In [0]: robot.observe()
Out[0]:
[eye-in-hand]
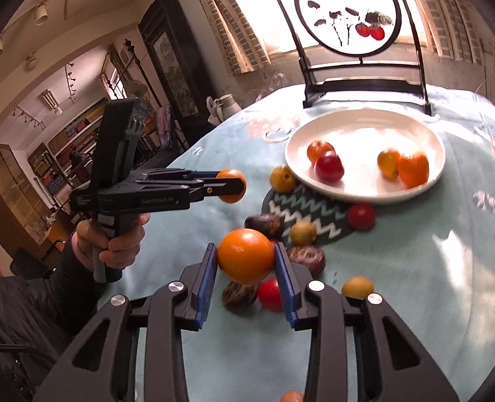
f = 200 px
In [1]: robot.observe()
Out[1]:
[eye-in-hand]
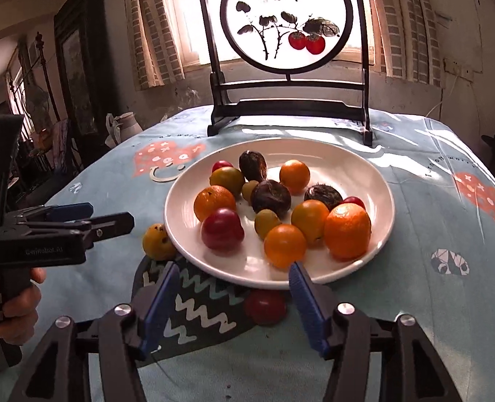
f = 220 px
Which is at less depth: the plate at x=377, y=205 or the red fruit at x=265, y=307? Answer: red fruit
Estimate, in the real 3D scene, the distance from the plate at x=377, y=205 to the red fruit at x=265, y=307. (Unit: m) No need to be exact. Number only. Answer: 0.17
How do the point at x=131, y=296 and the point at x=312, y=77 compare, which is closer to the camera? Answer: point at x=131, y=296
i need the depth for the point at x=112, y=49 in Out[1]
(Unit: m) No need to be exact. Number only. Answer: 1.10
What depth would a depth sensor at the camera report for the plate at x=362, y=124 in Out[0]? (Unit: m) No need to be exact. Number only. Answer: 0.32
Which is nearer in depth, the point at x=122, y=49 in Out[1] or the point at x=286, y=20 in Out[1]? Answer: point at x=286, y=20 in Out[1]
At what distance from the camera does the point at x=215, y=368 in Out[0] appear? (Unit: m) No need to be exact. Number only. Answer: 0.13
